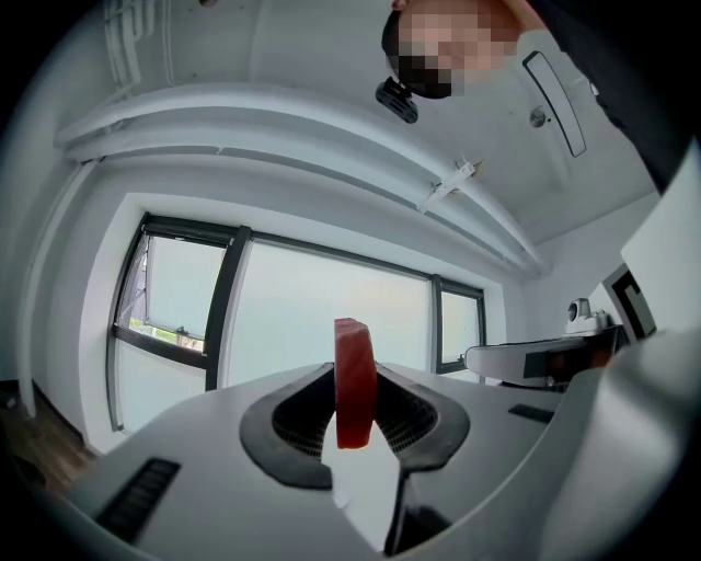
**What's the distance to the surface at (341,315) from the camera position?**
115.9 centimetres or so.

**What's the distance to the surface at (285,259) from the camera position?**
110.9 centimetres or so.

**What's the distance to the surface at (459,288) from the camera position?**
156.3 centimetres or so.

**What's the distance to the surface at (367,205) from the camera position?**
103.2 centimetres or so.

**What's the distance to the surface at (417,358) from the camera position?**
130.3 centimetres or so.

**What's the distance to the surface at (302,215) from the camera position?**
85.1 centimetres or so.

